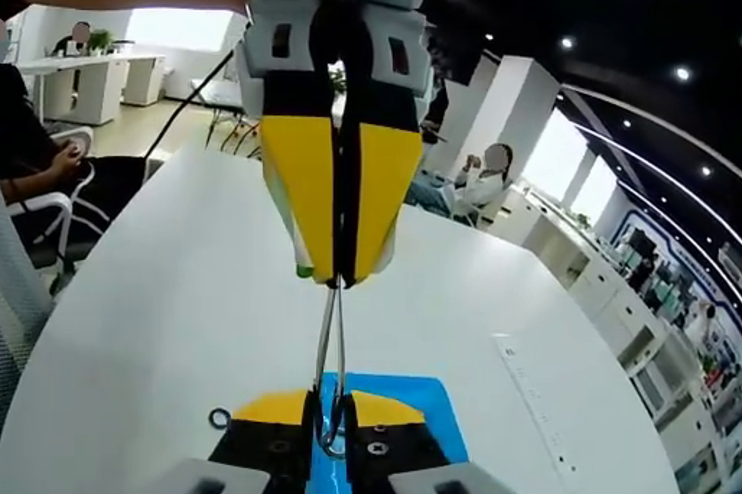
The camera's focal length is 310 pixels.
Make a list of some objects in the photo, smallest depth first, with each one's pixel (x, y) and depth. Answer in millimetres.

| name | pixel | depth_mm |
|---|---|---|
| white cabinet | [100, 88] | 1987 |
| white cabinet | [518, 215] | 2727 |
| white cabinet | [143, 85] | 2829 |

